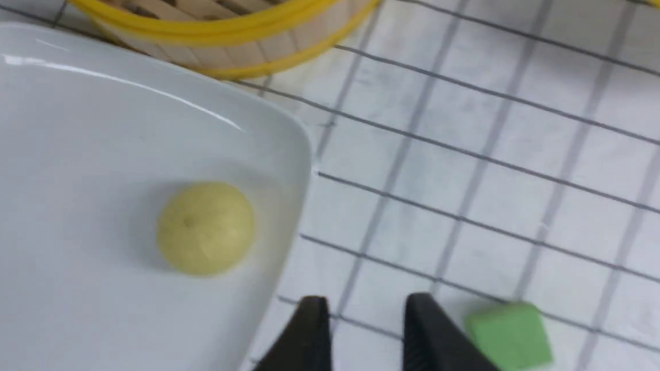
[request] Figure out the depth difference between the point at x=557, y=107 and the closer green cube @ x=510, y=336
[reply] That's about 2.0 inches.
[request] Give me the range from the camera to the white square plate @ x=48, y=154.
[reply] The camera is 13.2 inches from the white square plate @ x=48, y=154.
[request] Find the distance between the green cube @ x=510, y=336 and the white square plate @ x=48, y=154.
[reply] The distance is about 11.6 inches.
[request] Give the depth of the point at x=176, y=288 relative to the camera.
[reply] Depth: 12.6 inches.
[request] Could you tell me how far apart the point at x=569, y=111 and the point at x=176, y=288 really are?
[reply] 10.3 inches
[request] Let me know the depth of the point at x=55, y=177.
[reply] Depth: 13.1 inches.
